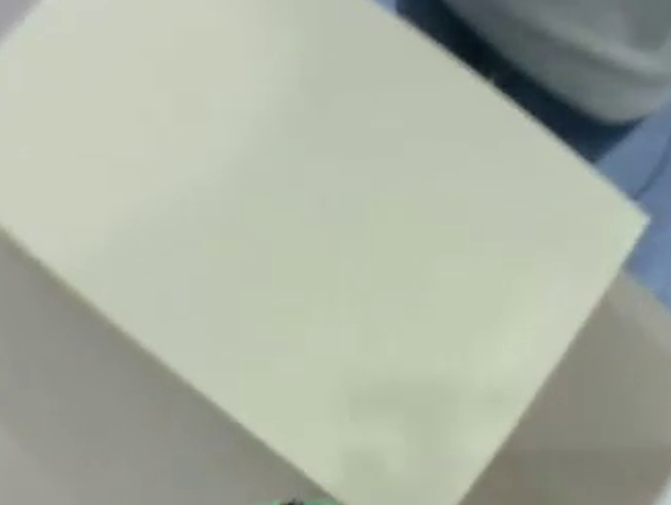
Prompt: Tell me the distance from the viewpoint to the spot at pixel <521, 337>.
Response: 0.358 metres.

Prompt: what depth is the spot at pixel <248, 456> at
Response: 0.455 metres.

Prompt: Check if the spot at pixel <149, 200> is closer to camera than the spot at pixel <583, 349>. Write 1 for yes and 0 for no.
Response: 1

